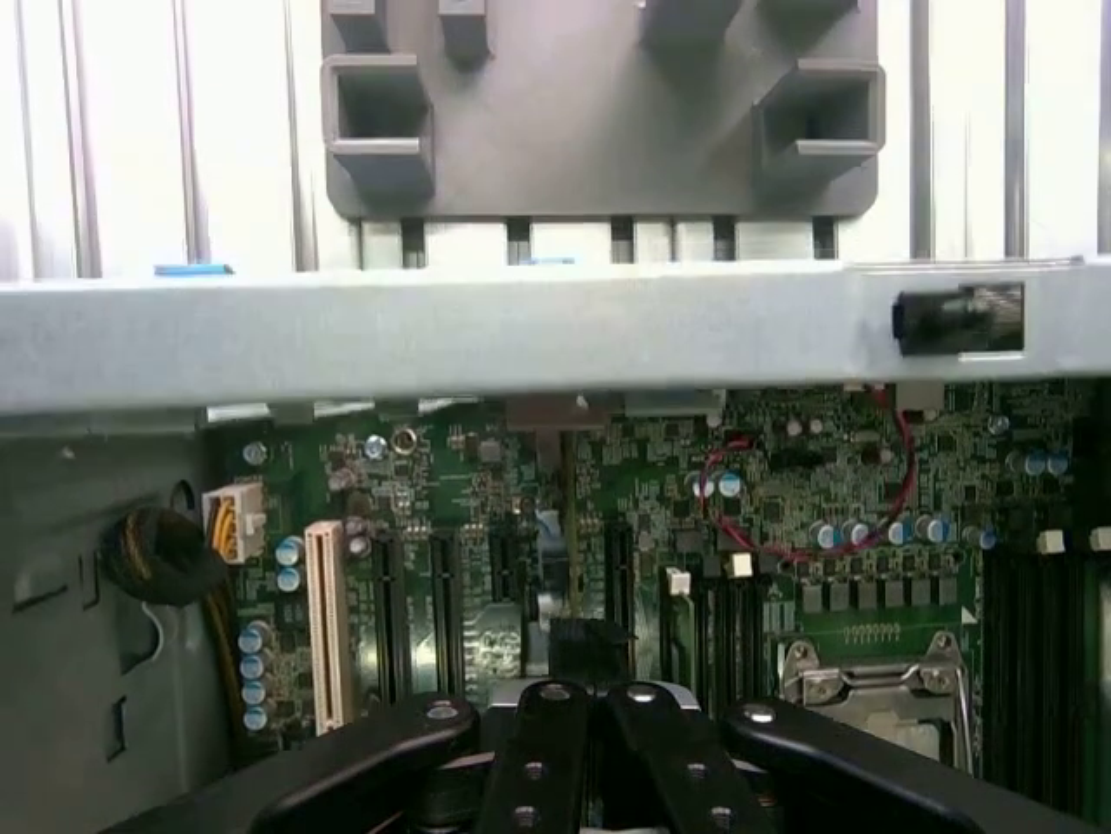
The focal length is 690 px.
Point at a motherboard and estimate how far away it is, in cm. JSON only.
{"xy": [788, 542], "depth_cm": 25.1}
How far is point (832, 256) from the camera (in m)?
0.269
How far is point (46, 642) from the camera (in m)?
0.157
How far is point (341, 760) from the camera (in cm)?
8.7
